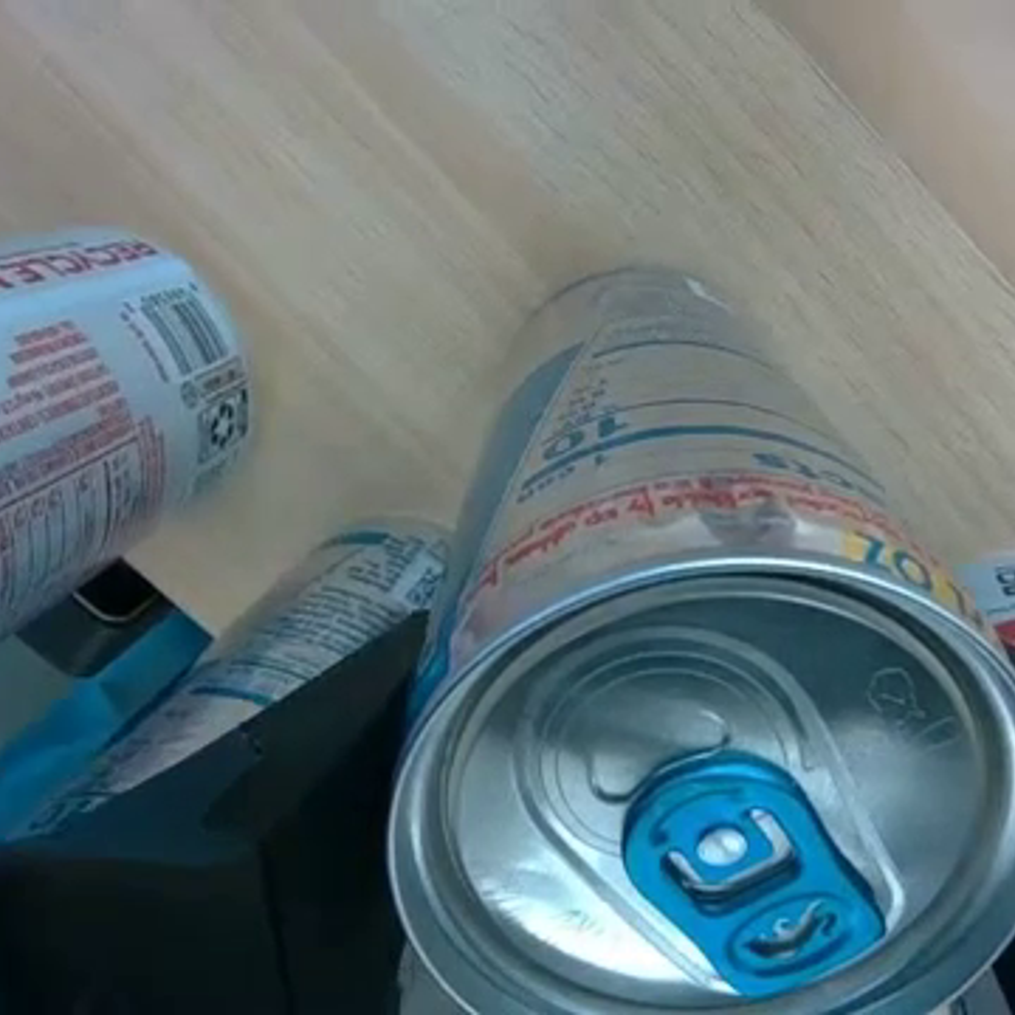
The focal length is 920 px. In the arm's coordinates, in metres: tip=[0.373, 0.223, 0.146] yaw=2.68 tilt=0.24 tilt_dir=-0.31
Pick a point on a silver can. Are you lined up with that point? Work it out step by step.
Silver can: at (714, 762)
Going straight down, the gripper lands at: (690, 664)
Offset right in the picture ≈ 0.007 m
Offset up in the picture ≈ 0.013 m (as if seen from straight overhead; perspective puts the point's pixel below the landing spot)
Picture right, in the arm's axes = (cos(yaw), sin(yaw)) = (cos(2.68), sin(2.68)) = (-0.895, 0.445)
Picture up, in the arm's axes = (-sin(yaw), cos(yaw)) = (-0.445, -0.895)
Move = offset right × picture right + offset up × picture up = 0.007 × (-0.895, 0.445) + 0.013 × (-0.445, -0.895) = (-0.012, -0.009) m
New position = tip + move = (0.373, 0.223) + (-0.012, -0.009) = (0.361, 0.214) m
Distance to move = √((-0.012)² + (-0.009)²) = 0.015 m
Lined up (within 0.02 m)? 0.015 < 0.02, so yes
